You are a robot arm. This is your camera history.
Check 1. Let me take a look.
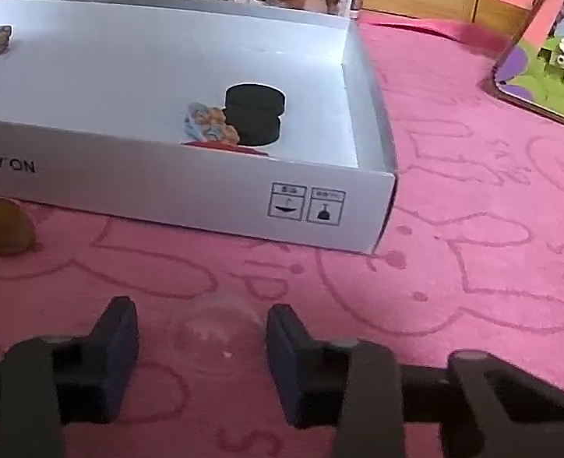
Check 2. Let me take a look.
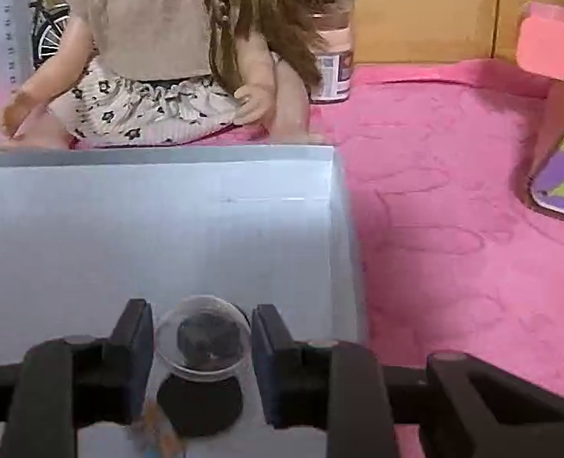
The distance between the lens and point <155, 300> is 10.3 inches.
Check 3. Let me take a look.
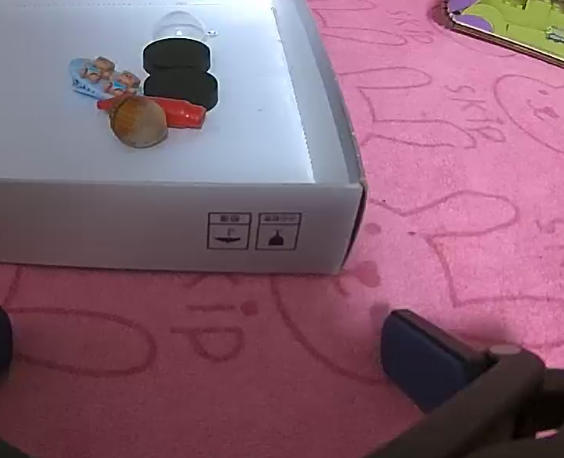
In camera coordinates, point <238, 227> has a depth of 6.4 inches.
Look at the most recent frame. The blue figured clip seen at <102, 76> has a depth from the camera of 9.4 inches.
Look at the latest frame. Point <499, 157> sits 9.7 inches from the camera.
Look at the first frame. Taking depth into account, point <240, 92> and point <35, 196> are 5.7 inches apart.
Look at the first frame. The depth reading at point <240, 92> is 12.5 inches.
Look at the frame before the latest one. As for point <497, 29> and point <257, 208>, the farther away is point <497, 29>.
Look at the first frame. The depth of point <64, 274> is 7.4 inches.
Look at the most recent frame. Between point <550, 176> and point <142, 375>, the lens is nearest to point <142, 375>.
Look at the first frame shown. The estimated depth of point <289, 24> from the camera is 15.3 inches.
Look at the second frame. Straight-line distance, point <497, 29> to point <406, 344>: 11.1 inches.
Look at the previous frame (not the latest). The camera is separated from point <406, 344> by 9.6 inches.
